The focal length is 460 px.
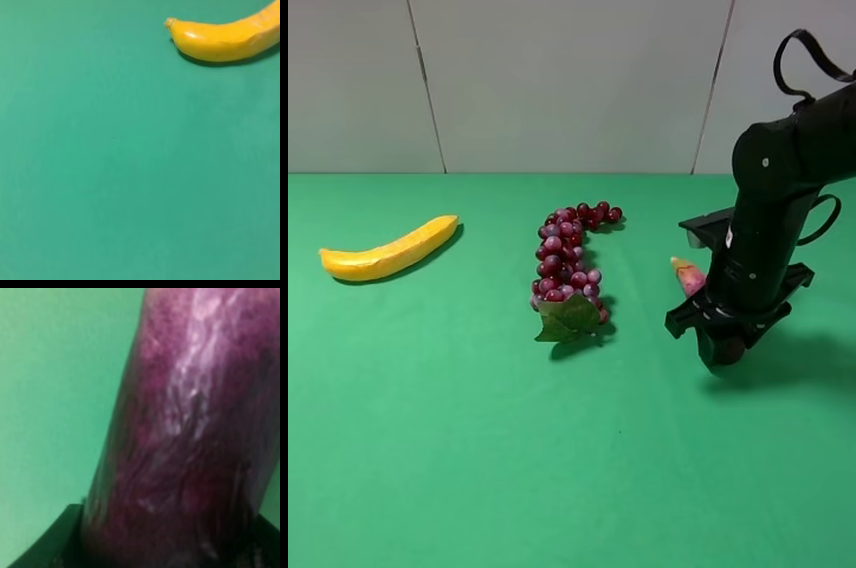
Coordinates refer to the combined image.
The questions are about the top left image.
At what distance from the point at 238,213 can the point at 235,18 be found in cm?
23.4

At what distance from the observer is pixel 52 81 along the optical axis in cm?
45.8

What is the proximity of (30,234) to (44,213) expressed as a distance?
2.1cm

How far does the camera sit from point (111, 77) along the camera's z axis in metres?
0.463

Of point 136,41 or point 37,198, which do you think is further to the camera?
point 136,41

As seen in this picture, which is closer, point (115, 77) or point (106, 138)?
point (106, 138)

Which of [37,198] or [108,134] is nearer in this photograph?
[37,198]

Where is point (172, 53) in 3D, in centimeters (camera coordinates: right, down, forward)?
(3.4, -8.9, 48.1)

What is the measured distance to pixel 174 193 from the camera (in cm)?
39.2

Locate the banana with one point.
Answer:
(245, 26)

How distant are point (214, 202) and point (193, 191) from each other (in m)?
0.020

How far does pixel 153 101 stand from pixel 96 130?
0.065 m

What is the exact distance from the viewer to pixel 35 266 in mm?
355

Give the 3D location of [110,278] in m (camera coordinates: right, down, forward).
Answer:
(-0.023, 0.107, 0.352)

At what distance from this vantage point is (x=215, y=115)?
0.438 meters

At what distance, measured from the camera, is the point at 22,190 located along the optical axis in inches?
15.41

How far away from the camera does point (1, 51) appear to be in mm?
479

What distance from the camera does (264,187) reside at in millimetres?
397
